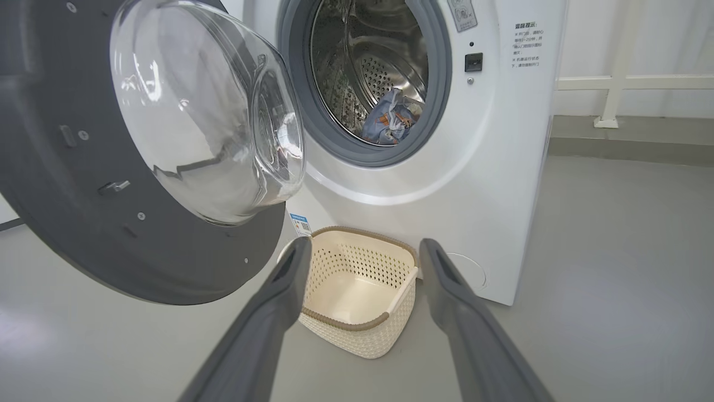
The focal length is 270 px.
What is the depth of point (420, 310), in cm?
54.9
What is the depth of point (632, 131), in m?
0.840
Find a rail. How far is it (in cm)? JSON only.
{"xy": [630, 84], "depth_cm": 77.5}
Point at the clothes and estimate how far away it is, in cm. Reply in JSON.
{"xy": [391, 119], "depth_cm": 52.7}
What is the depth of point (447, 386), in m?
0.427
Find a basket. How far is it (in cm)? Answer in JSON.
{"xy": [357, 341], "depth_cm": 42.6}
